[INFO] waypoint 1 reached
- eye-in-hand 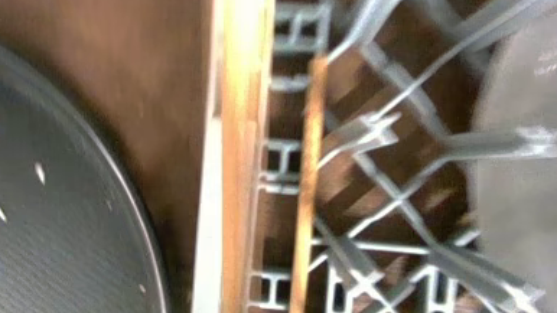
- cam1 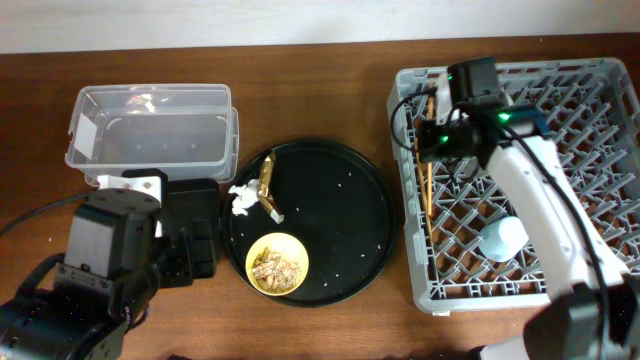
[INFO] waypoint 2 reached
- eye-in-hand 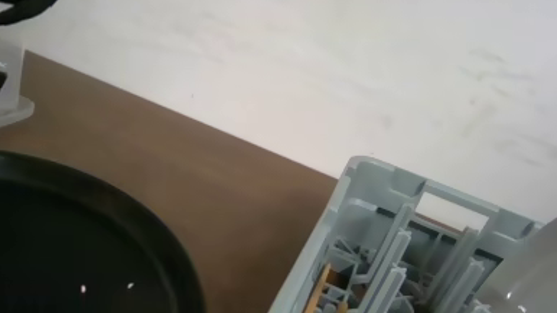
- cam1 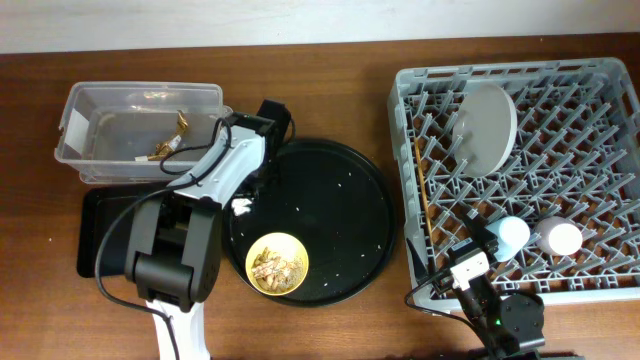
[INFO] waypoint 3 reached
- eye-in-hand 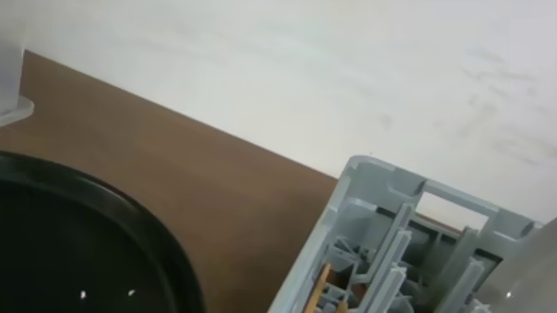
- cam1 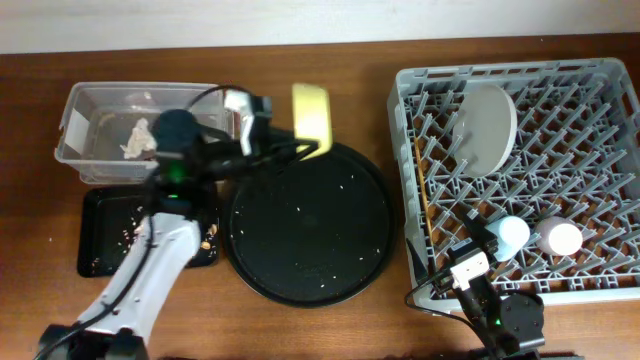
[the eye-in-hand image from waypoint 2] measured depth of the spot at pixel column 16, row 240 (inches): 13
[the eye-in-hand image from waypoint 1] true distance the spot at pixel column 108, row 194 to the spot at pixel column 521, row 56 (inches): 9
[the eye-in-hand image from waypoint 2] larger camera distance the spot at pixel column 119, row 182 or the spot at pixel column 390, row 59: spot at pixel column 390, row 59
